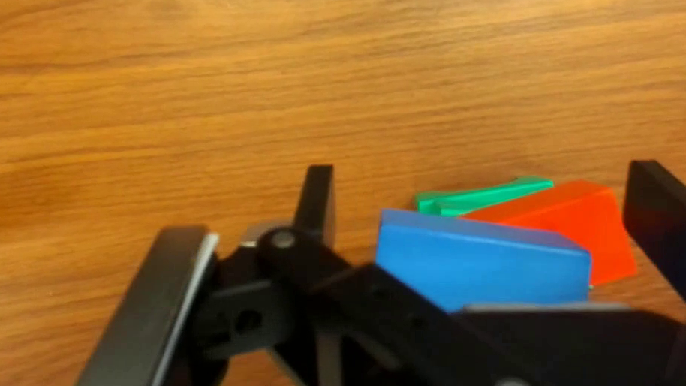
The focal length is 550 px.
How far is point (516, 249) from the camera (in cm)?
13.9
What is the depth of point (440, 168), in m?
0.269
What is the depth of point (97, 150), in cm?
26.9
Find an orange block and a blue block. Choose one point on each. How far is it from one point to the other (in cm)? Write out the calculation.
Orange block: pixel (573, 209), depth ≈ 17.7 cm
Blue block: pixel (466, 262), depth ≈ 13.9 cm
Gap across the image ≈ 4.0 cm
Depth gap = 17.7 − 13.9 = 3.8 cm
Total distance = √(gap across the image² + depth gap²) = √(4.0² + 3.8²) = 5.5 cm
